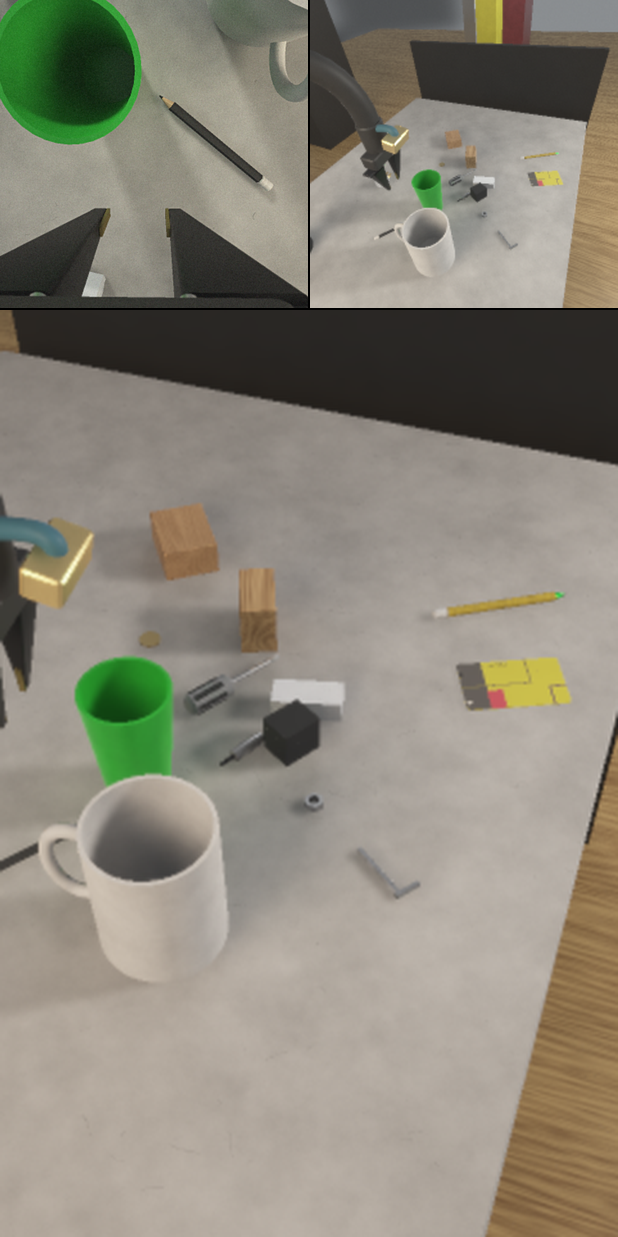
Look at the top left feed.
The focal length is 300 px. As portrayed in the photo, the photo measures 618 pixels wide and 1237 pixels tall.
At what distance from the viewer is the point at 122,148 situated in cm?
24.9

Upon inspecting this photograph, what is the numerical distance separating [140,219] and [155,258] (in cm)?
4.0

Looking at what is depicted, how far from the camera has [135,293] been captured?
0.920 feet

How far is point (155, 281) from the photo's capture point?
0.276 m

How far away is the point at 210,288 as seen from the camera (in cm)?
7.4

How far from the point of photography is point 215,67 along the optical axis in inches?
9.04

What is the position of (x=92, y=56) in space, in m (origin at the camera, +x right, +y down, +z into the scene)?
(-0.047, -0.075, 0.229)

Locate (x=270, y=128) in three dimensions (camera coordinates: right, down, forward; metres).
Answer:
(0.092, -0.020, 0.238)

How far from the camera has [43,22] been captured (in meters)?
0.151

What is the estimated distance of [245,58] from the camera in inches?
8.93

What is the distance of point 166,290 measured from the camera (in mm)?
277

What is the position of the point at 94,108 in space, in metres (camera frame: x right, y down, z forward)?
(-0.042, -0.032, 0.209)

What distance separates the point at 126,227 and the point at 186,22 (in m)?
0.175

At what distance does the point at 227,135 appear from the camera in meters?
0.241

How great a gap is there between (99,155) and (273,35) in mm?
155

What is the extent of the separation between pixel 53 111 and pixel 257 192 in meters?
0.174
